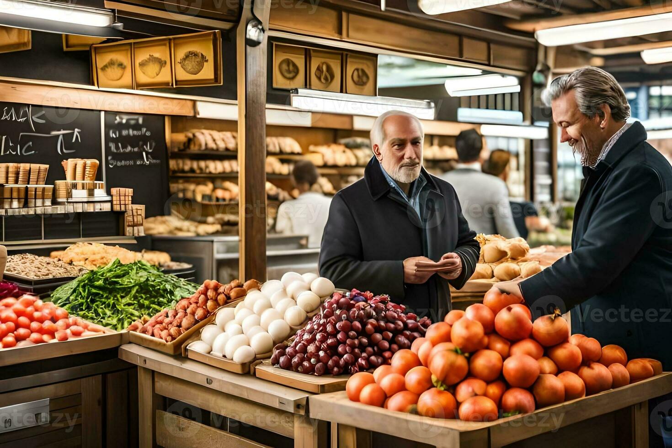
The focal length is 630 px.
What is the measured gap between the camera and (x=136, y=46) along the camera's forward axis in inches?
179

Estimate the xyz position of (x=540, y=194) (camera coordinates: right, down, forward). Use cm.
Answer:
(279, -40, 854)

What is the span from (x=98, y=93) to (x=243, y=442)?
10.2 ft

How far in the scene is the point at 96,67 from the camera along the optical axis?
4.33 meters

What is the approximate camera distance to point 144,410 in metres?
2.66

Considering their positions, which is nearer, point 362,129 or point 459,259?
point 459,259

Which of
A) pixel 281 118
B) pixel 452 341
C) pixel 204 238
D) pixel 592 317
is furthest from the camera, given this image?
pixel 281 118

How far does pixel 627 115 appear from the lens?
2.13 m

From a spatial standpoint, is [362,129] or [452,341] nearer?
[452,341]

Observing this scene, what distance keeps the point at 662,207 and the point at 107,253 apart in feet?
11.3

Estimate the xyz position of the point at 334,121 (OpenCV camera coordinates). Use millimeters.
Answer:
(-18, -1156, 7074)

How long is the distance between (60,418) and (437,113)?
20.6 ft

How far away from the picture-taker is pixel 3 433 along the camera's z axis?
259 centimetres

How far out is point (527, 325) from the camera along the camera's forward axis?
165 centimetres

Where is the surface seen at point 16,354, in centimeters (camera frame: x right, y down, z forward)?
(-136, 56, 265)

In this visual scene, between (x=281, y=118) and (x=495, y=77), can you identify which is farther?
(x=495, y=77)

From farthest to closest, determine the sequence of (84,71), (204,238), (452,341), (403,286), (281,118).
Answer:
1. (281,118)
2. (204,238)
3. (84,71)
4. (403,286)
5. (452,341)

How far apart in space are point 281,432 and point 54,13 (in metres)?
2.82

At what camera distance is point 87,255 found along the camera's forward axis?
4.13 meters

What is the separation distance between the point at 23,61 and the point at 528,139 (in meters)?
6.59

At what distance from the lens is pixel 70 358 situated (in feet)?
9.21

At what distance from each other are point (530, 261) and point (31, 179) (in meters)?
3.39

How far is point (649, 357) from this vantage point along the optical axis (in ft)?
6.70
